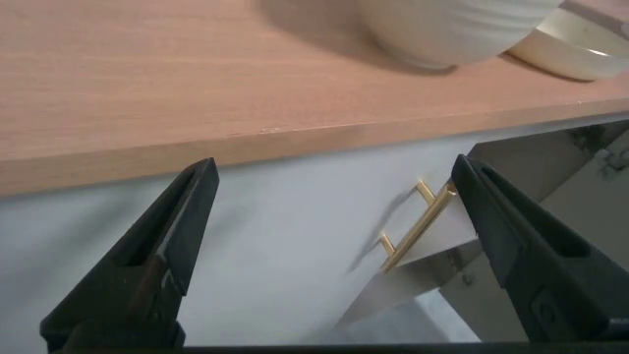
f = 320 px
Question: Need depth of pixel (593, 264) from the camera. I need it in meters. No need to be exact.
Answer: About 0.07 meters

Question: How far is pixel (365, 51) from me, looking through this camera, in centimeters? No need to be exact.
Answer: About 23 centimeters

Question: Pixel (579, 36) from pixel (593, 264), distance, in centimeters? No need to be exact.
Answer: About 45 centimeters

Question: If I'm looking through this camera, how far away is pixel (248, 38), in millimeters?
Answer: About 196 millimeters

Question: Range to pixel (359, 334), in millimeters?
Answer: About 895 millimeters

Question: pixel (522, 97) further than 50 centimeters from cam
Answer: Nope

